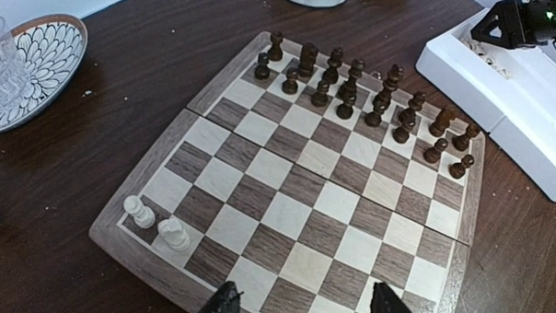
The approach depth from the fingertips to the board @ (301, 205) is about 132 millimeters.
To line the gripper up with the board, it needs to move 4 millimeters to the left.
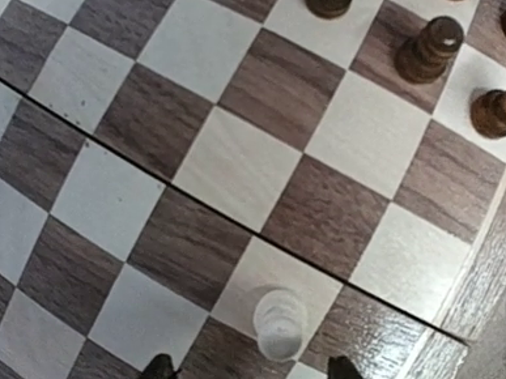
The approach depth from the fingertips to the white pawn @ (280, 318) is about 19 millimeters.
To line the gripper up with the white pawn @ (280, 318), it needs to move 7 millimeters to the right.
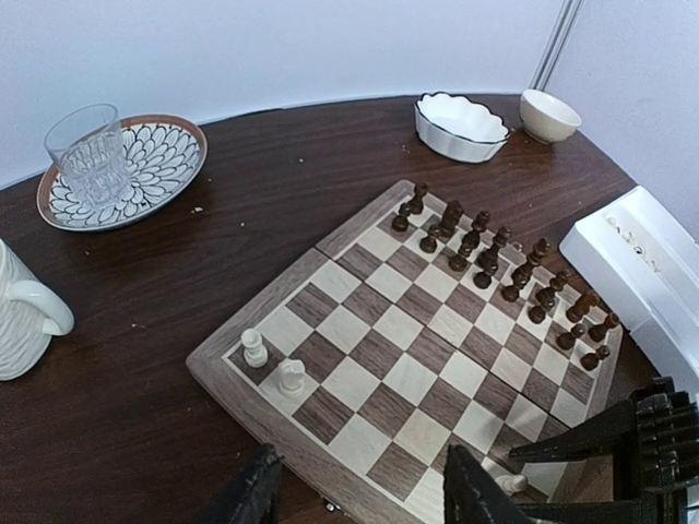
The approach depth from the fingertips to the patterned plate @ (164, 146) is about 356 millimeters.
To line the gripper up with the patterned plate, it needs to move 246 millimeters to the left.
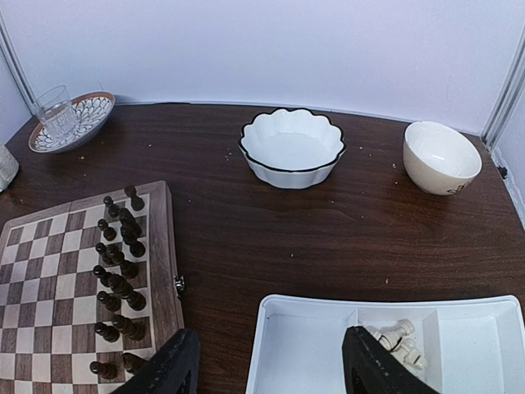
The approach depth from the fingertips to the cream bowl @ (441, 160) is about 285 millimeters.
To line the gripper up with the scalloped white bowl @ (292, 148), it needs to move 35 millimeters to the right.
